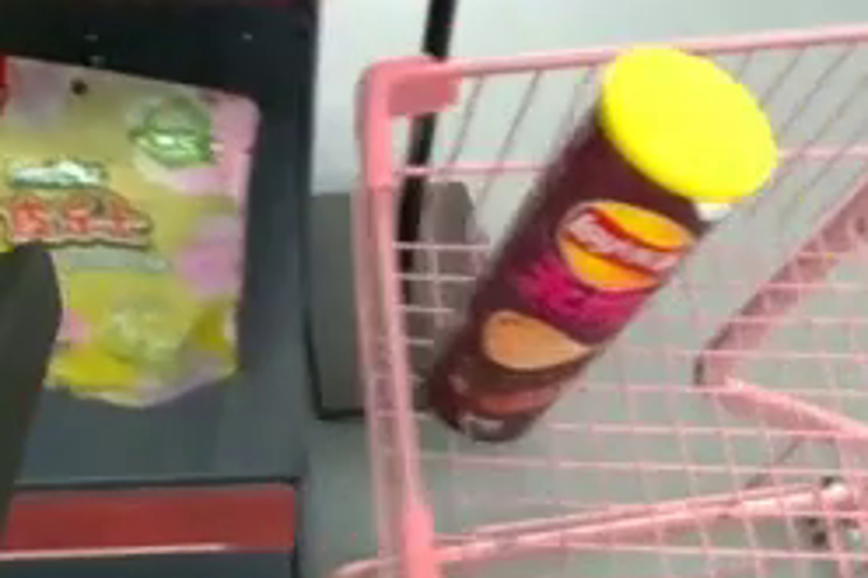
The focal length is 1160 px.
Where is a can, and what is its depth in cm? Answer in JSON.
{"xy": [666, 159], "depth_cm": 40.8}
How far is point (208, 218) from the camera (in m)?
0.556
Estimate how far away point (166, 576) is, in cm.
100.4
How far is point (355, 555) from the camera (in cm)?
108.5
